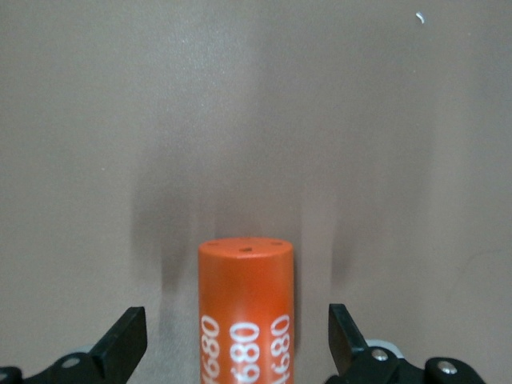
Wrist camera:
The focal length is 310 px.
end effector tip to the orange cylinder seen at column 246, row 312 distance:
4 cm
